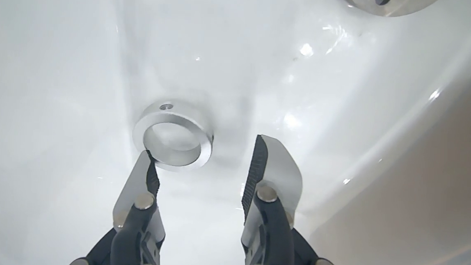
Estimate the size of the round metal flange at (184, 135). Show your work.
Actual size ≈ 5.3 cm
Opposite edges: (133, 135), (213, 135)
Size in pixels = 213 - 133 = 80 px
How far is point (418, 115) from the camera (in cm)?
10.8
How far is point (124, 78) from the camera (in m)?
0.114
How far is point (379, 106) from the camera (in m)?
0.113
